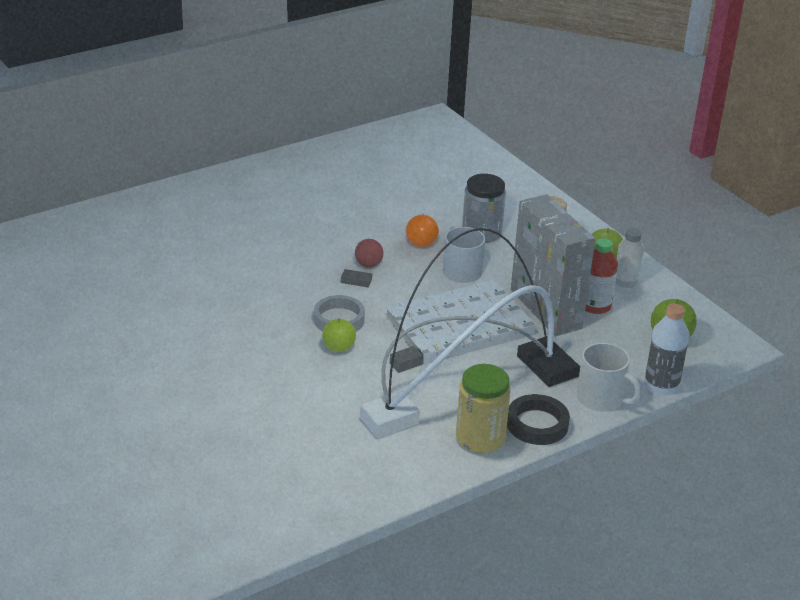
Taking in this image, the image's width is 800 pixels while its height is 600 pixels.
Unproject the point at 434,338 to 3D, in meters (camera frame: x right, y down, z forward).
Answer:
(0.063, 0.070, 2.621)

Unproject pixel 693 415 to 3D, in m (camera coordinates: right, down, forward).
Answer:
(0.733, 0.289, 3.599)

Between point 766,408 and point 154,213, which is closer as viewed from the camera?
point 154,213

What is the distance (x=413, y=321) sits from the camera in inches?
104.75

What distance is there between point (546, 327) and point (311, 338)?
441 millimetres

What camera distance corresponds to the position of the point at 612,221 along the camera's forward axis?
432.7 centimetres

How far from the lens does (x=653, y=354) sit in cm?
251.8

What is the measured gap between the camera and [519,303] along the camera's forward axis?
276.1cm

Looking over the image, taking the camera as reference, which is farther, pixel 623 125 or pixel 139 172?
pixel 623 125

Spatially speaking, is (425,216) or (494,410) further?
(425,216)

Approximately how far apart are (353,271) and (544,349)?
0.443m

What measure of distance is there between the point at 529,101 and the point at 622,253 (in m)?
2.234

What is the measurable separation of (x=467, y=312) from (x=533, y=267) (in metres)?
0.149

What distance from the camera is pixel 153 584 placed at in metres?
2.139

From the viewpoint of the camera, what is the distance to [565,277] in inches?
102.51

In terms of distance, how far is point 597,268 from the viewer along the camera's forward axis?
268.7cm

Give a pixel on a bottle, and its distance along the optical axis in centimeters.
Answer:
(630,259), 278.0 centimeters

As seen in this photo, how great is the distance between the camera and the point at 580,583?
10.236 feet
